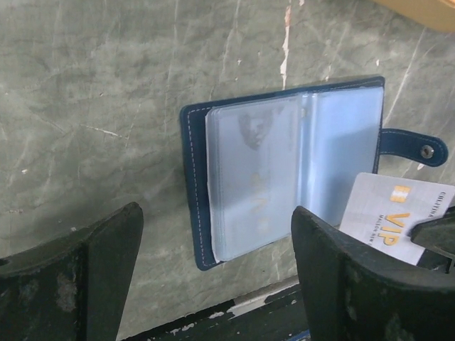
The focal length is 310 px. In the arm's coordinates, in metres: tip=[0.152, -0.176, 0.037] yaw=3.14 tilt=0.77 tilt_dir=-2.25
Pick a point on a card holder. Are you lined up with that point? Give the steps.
Card holder: pixel (281, 145)
Going straight down, the gripper lands at: (194, 191)
Gap right in the image ≈ 0.055 m
Gap up in the image ≈ 0.021 m
Image right, in the arm's axes = (cos(yaw), sin(yaw)) = (cos(3.14), sin(3.14)) = (-1.000, 0.002)
Image up, in the arm's axes = (-sin(yaw), cos(yaw)) = (-0.002, -1.000)
Move = gap right · image right + gap up · image up = 0.055 · (-1.000, 0.002) + 0.021 · (-0.002, -1.000) = (-0.055, -0.021) m
Target = tip + move = (0.152, -0.176) + (-0.055, -0.021) = (0.097, -0.197) m
Length of the move = √((-0.055)² + (-0.021)²) = 0.059 m
Lined up (within 0.02 m)? 0.059 ≥ 0.02, so no
